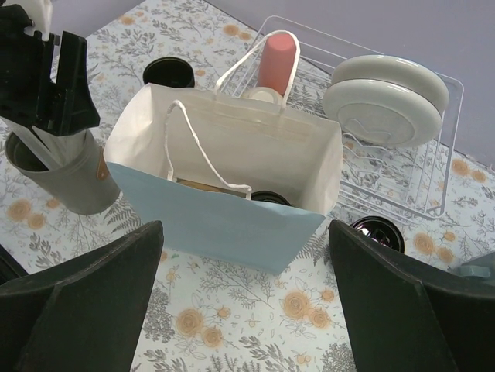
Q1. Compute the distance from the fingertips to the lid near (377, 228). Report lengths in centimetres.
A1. 38.8

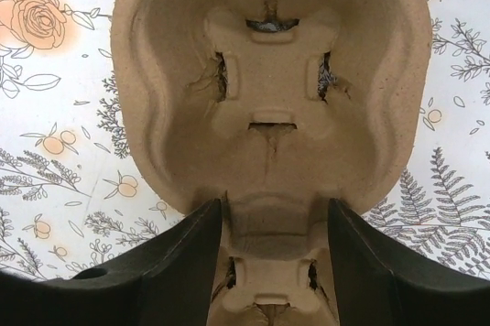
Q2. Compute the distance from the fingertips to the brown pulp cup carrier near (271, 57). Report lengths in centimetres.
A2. 6.5

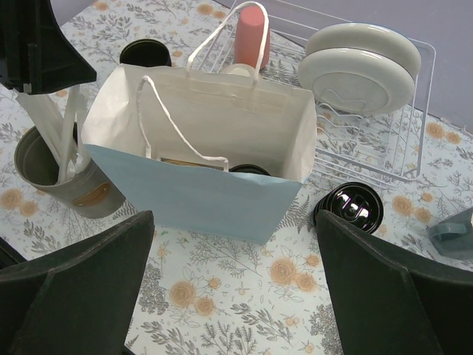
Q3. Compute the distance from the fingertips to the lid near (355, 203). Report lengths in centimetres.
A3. 37.5

